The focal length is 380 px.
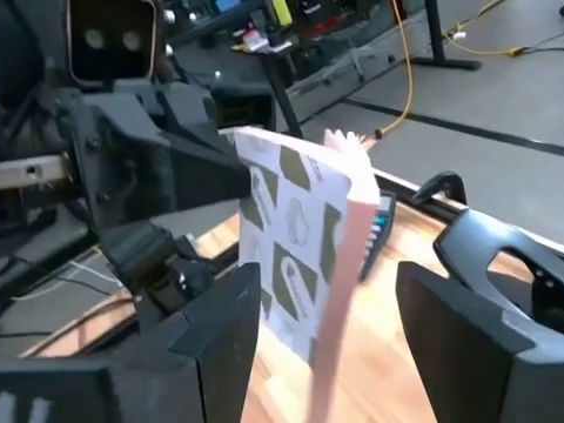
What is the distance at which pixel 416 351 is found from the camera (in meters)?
0.092

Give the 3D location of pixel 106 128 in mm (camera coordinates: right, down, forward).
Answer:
(-73, -34, 160)

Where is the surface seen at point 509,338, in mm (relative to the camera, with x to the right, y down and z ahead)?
(38, 21, 61)

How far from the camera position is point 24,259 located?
2.617 ft

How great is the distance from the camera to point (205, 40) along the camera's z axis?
3.218 meters

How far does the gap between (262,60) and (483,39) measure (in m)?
1.996

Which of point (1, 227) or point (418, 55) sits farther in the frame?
point (418, 55)

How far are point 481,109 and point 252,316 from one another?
2.582 meters

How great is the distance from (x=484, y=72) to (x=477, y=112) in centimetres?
57.4

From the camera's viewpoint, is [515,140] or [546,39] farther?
[546,39]

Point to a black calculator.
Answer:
[382, 223]

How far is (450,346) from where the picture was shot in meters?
0.075

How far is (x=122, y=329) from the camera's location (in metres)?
0.579

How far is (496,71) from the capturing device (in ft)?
8.454

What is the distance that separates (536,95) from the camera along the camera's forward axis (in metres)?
2.168

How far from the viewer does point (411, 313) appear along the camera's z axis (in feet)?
0.306

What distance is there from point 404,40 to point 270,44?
1.956 meters

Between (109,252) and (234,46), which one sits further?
(234,46)
